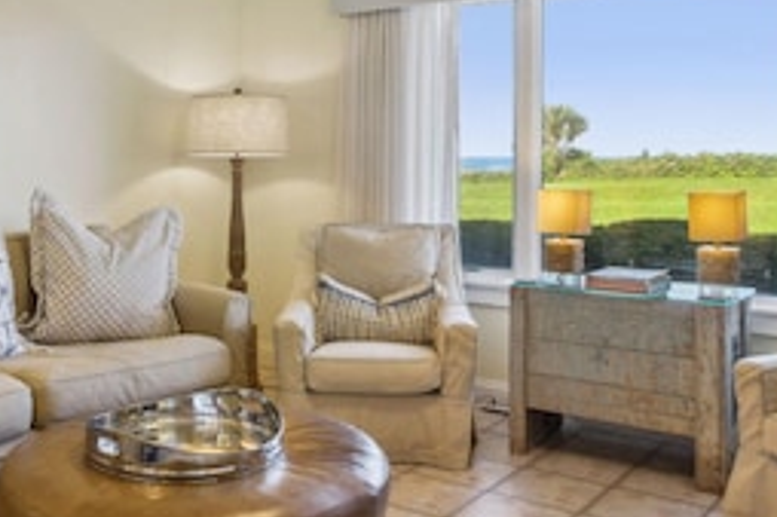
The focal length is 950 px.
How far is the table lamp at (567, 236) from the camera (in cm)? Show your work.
Edge pixels: (561, 186), (561, 276)
True size ≈ 35.1 cm
Size in the image = 276 - 186 = 90 px
Depth = focal length × true size / size in the image = 950 × 35.1 / 90 = 370.5 cm
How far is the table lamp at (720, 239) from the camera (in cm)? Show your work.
Edge pixels: (717, 190), (717, 289)
True size ≈ 35.5 cm
Size in the image = 289 - 190 = 99 px
Depth = focal length × true size / size in the image = 950 × 35.5 / 99 = 340.7 cm
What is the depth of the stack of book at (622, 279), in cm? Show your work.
Edge pixels: (584, 278), (670, 283)
True size ≈ 31.9 cm
Size in the image = √((670 - 584)² + (283 - 278)²) = 86 px
Depth = focal length × true size / size in the image = 950 × 31.9 / 86 = 352.4 cm
